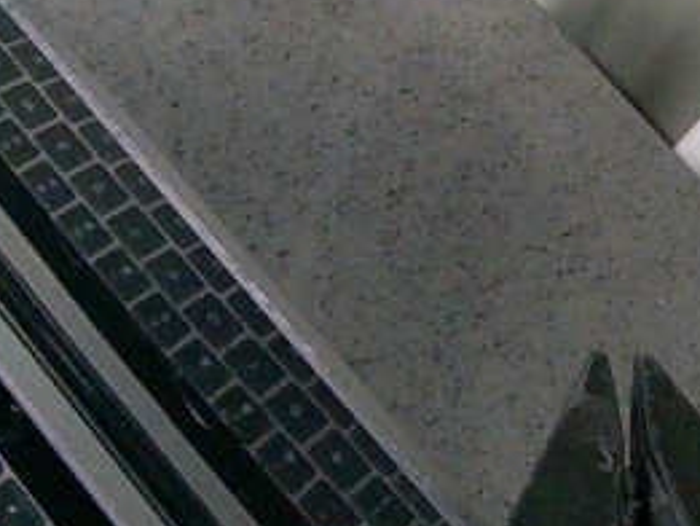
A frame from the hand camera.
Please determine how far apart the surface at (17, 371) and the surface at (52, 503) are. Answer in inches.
about 1.5 inches
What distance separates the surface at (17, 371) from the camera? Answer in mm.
about 321 millimetres
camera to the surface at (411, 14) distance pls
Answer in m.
about 0.403 metres
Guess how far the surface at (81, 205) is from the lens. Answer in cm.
about 34.4 centimetres
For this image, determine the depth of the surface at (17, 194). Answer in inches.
about 13.5 inches
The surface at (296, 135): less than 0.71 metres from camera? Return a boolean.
true
